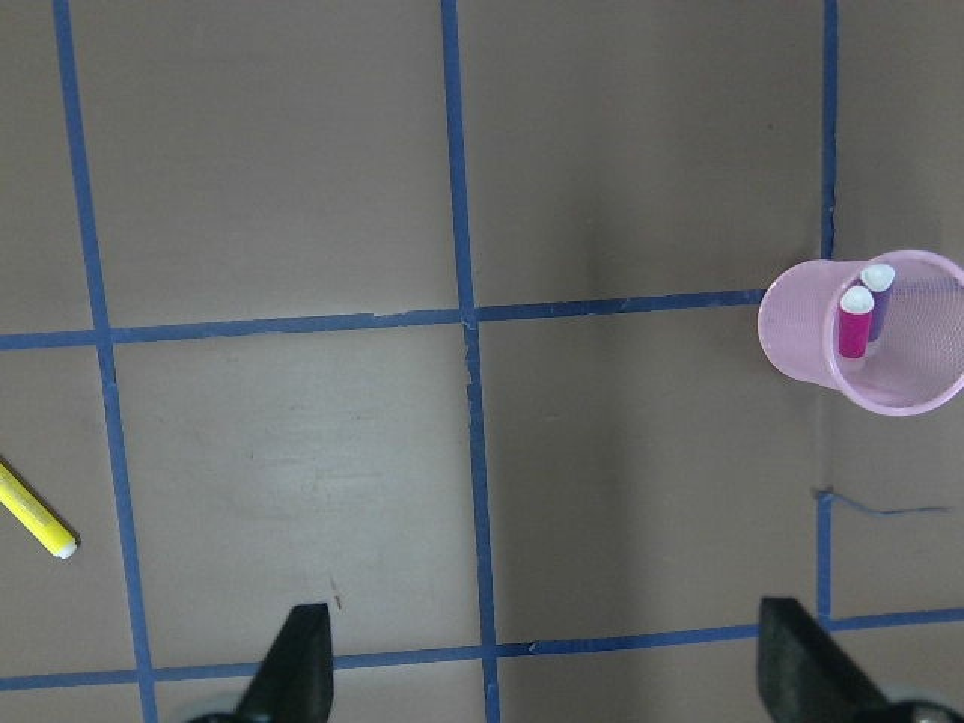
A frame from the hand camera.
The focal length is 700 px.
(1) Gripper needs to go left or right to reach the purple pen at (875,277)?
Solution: right
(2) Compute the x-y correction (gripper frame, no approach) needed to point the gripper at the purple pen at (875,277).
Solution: 18.2 cm right; 7.9 cm up
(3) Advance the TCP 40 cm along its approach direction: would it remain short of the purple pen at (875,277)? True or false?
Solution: false
